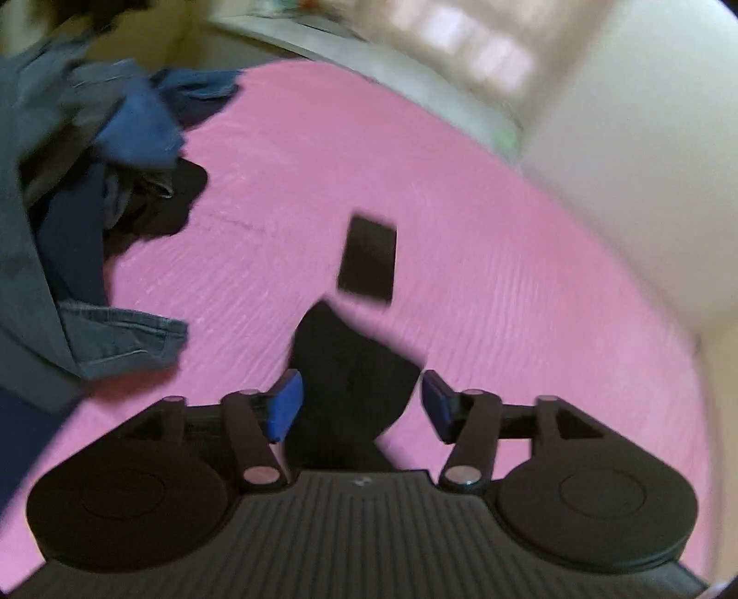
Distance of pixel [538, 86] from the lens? Approx. 48.5 inches
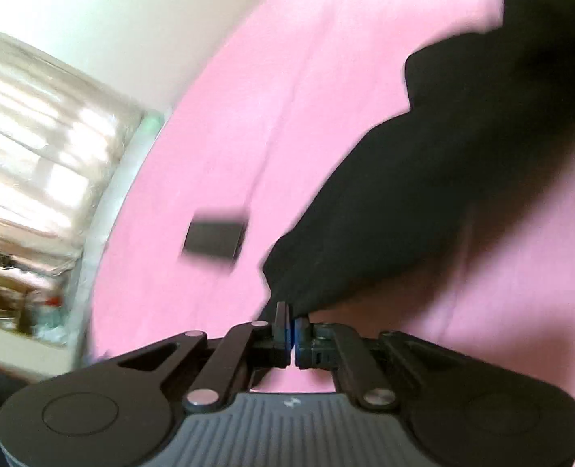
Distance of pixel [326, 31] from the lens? Approx. 17.6 inches
